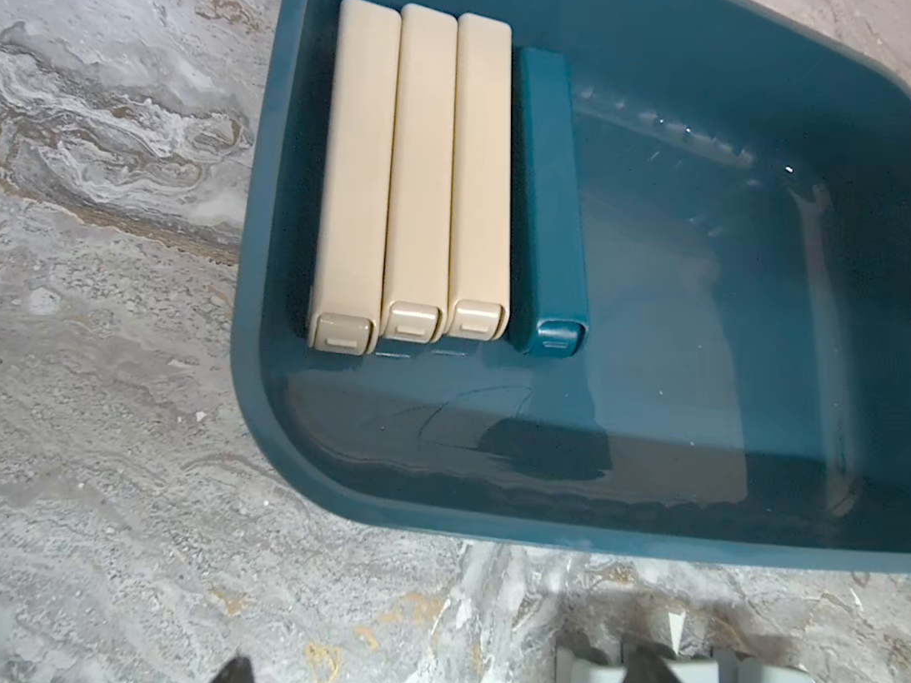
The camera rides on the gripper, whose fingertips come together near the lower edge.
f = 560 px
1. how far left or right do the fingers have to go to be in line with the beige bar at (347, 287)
Left 1.4 in
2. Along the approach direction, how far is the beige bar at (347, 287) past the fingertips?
5.5 in
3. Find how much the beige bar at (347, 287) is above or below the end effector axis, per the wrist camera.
Up 0.5 in
